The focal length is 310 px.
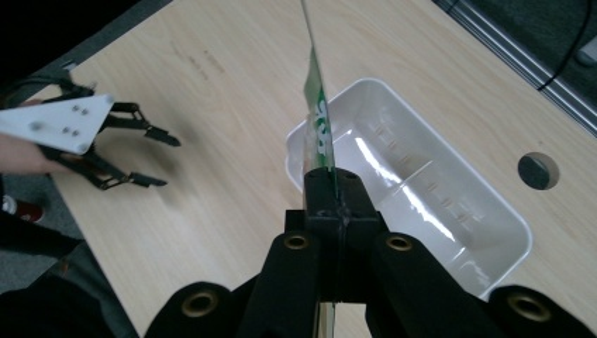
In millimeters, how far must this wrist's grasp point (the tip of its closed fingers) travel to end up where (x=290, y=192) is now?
292

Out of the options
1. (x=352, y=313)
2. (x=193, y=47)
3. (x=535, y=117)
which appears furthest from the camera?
(x=193, y=47)

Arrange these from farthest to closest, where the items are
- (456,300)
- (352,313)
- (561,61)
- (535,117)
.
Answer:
1. (561,61)
2. (535,117)
3. (352,313)
4. (456,300)

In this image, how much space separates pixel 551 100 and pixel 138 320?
1339 millimetres

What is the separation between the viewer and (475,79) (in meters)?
0.422

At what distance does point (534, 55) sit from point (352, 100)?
1.141 meters

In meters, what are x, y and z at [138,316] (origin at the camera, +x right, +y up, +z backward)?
(-0.199, -0.184, -0.380)

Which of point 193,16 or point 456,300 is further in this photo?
point 193,16

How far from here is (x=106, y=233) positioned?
0.412m

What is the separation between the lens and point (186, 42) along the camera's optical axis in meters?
0.479

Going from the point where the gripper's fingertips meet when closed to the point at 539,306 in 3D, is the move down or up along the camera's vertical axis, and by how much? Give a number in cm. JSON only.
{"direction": "down", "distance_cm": 1.8}

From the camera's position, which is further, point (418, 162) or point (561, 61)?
point (561, 61)

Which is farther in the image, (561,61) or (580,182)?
(561,61)

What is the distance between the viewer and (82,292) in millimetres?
457

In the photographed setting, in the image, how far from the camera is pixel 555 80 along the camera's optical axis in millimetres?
1071

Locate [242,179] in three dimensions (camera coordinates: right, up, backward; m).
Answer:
(-0.074, -0.014, -0.413)

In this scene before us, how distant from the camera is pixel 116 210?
0.419 m

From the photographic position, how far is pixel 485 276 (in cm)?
35.4

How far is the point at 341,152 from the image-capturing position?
0.411 metres

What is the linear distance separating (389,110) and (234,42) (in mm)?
267

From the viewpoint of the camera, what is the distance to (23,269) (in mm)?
1068

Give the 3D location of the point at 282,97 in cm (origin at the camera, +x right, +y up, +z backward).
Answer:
(-2.3, 10.2, -43.9)

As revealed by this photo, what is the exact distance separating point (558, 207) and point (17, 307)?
737 millimetres

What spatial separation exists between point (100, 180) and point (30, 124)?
0.299 feet

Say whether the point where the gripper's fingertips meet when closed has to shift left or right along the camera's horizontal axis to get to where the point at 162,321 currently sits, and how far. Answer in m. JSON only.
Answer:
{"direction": "left", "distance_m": 0.032}

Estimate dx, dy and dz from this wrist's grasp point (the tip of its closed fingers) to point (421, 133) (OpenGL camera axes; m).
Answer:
(0.124, 0.045, -0.216)

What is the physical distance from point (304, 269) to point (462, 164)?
0.959 ft
